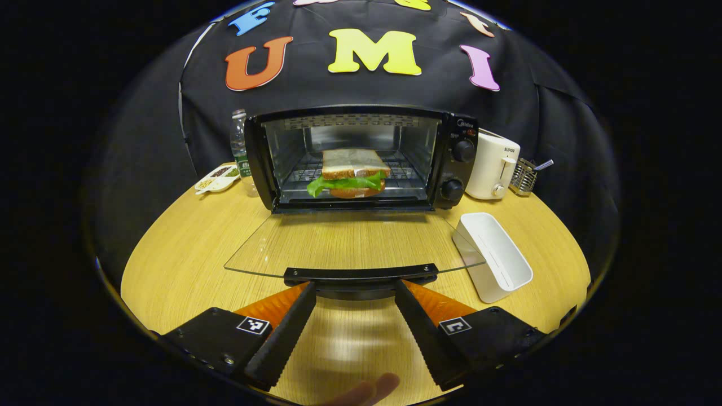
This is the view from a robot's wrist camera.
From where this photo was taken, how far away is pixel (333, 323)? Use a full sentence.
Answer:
Along the camera's viewing axis, pixel (333, 323) is 150 mm out.
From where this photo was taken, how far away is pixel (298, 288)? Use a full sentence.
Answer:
Along the camera's viewing axis, pixel (298, 288) is 124 mm out.
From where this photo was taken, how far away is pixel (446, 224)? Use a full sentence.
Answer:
Along the camera's viewing axis, pixel (446, 224) is 270 mm out.
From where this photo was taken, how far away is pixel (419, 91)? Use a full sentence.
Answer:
Along the camera's viewing axis, pixel (419, 91) is 492 mm out.
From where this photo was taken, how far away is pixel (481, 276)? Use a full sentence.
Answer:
Along the camera's viewing axis, pixel (481, 276) is 159 mm out.
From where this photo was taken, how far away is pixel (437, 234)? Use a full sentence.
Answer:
Along the camera's viewing axis, pixel (437, 234) is 254 mm out.
